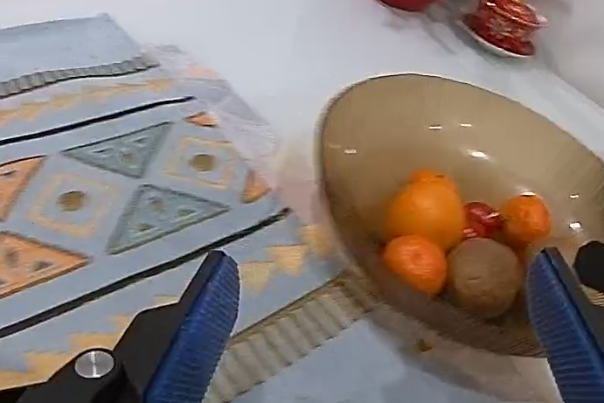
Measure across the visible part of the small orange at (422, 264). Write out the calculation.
Physical span ≈ 4.1 cm
Opposite edges: (391, 240), (444, 281)
Apparent span = √((444 − 391)² + (281 − 240)²) = 67 px
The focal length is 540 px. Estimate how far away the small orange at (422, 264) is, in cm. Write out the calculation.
Depth = focal length × physical span ÷ apparent span = 540 × 4.1 ÷ 67 = 33.0 cm
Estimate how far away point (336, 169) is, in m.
0.368
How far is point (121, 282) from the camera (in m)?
0.266
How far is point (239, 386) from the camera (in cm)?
24.5
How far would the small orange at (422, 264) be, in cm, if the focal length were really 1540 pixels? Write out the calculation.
Depth = focal length × physical span ÷ apparent span = 1540 × 4.1 ÷ 67 = 94.2 cm
